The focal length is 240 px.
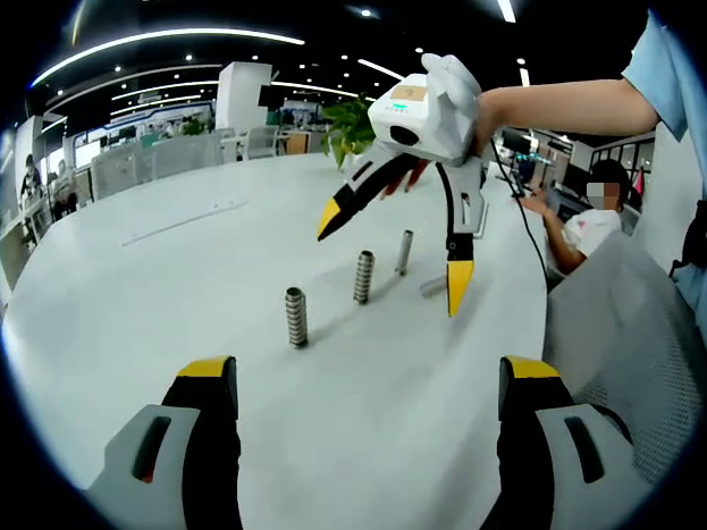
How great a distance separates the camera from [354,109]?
2.041ft

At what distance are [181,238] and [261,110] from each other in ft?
17.13

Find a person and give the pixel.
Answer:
(591, 219)

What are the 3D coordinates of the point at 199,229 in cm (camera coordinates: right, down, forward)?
(-27.0, -5.9, 35.5)

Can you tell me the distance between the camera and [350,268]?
30.2 centimetres

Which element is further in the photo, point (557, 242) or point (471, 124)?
point (557, 242)

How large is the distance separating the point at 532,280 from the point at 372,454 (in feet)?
1.16

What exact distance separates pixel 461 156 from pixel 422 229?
0.928ft

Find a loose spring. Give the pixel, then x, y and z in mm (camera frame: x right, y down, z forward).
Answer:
(432, 287), at (91, 27, 267)

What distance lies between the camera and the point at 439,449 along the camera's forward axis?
120mm

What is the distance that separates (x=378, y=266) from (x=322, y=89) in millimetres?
6666

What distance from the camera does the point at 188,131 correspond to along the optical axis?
208.8 centimetres

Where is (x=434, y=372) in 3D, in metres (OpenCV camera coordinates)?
(0.066, 0.091, 0.179)

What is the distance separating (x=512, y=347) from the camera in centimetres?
19.9

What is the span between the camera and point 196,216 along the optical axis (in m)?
0.40

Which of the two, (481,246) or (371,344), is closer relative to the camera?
(371,344)

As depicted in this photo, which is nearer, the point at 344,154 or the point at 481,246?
the point at 481,246

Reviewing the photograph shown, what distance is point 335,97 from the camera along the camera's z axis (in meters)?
5.26

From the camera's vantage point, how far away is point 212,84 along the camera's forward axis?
148.61 inches
